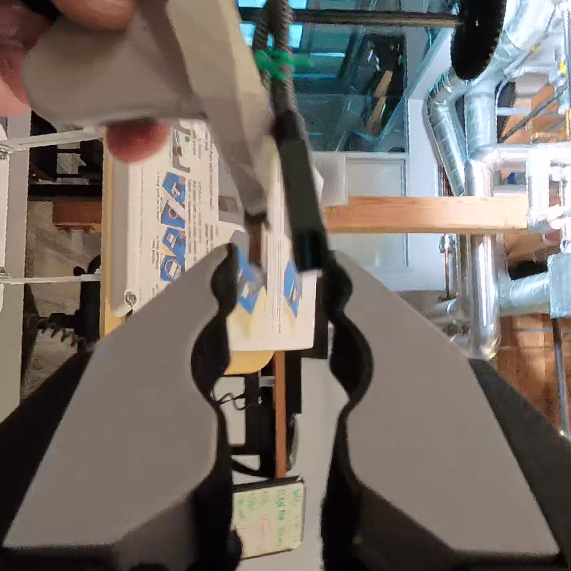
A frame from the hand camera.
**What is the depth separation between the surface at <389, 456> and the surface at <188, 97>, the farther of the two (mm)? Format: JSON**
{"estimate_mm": 58}

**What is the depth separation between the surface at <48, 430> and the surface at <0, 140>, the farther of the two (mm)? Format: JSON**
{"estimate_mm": 522}

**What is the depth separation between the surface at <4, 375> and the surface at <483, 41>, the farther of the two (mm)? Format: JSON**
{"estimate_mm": 1238}

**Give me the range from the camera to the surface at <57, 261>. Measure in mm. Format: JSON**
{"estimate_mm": 2970}

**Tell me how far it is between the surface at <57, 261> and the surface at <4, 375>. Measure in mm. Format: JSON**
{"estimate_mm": 2571}

